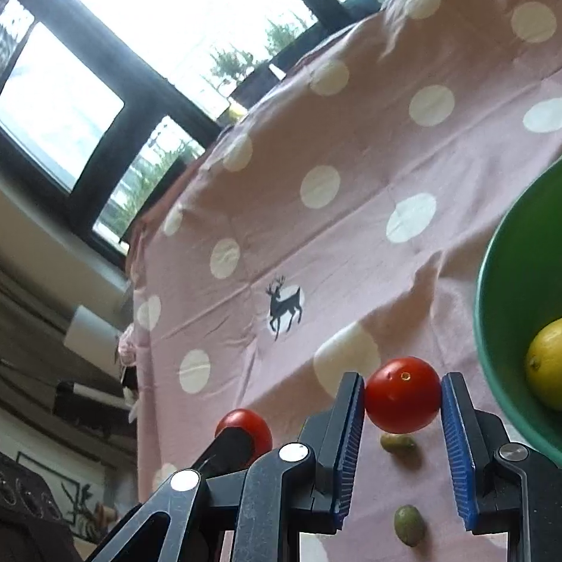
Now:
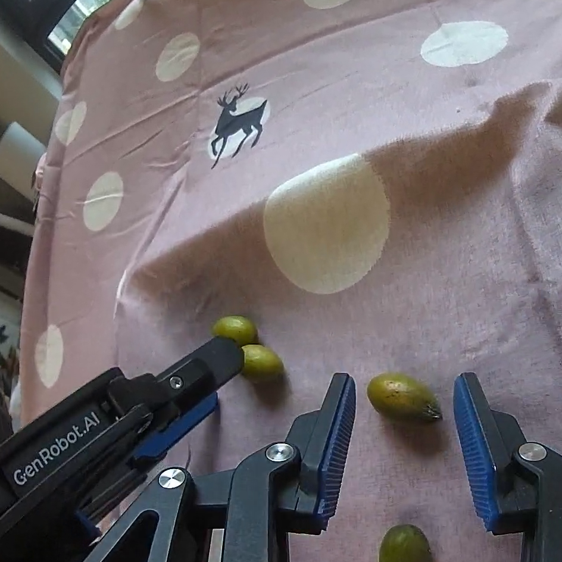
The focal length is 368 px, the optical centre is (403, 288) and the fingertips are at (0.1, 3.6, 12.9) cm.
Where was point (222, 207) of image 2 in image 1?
[288, 366]
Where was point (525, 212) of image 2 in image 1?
[436, 333]
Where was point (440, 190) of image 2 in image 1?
[400, 332]
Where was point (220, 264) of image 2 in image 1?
[295, 400]
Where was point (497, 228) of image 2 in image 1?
[429, 344]
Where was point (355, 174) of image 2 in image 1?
[357, 333]
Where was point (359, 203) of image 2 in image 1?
[362, 349]
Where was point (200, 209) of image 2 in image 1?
[273, 370]
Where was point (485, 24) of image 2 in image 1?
[422, 196]
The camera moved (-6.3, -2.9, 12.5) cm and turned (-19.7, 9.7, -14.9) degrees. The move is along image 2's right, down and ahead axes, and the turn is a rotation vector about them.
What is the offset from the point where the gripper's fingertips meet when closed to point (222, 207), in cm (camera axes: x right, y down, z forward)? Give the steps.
Match in image 1: (288, 366)
Lens distortion: too large to triangulate
Depth by eye ≈ 20.4 cm
Right of the camera ≈ -11.1 cm
Down from the camera ≈ -5.0 cm
Offset = (right, down, depth) - fingertips = (-11.1, -5.0, 20.4) - (0.1, 3.6, 12.9) = (-11.2, -8.6, 7.5) cm
Between the fingers? no
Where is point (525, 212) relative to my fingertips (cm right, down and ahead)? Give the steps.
Match in image 1: (436, 333)
Lens distortion: small
With the camera's turn undone = (436, 333) rotated by (19.7, -9.7, 14.9) degrees = (378, 205)
Parallax in x = 378 - 525 = -147 px
Pixels from centre = 378 - 403 = -25 px
Depth = (focal length × move right - pixels from centre × move ahead) / parallax = (368 × (-6.3) - (-25) × 12.5) / (-147) = (-2318.4 - (-312.5)) / (-147) = -2005.9 / (-147) = 13.6 cm
Right of the camera ≈ 4.8 cm
Down from the camera ≈ -3.0 cm
Offset = (right, down, depth) - fingertips = (4.8, -3.0, 13.6) - (0.1, 3.6, 12.9) = (4.7, -6.6, 0.7) cm
Between the fingers? no
